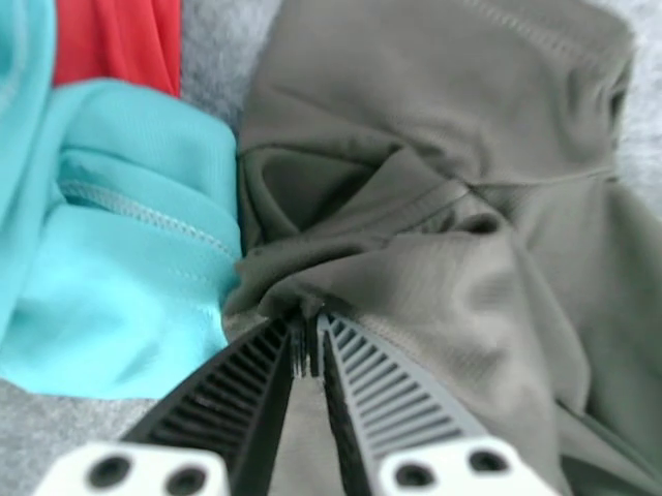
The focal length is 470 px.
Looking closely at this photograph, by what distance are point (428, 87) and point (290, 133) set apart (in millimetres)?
47

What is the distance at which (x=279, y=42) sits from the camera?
0.148m

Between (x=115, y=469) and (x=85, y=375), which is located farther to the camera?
(x=85, y=375)

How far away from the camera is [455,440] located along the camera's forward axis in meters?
0.079

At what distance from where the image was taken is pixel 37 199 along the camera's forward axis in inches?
4.63

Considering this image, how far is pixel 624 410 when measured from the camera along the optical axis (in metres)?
0.153

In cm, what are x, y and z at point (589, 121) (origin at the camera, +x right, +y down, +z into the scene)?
(8.6, -3.9, 15.2)

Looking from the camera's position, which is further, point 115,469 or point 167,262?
point 167,262

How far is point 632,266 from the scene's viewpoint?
153 millimetres

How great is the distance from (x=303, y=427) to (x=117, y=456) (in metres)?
0.087

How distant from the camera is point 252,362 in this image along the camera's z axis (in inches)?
4.19

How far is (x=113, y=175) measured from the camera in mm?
126

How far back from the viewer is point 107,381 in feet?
0.430

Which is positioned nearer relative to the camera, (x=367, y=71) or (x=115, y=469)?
(x=115, y=469)

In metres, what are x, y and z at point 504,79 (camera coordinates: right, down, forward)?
(0.058, -0.053, 0.152)

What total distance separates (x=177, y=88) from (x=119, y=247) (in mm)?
53

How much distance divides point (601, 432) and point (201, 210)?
144mm

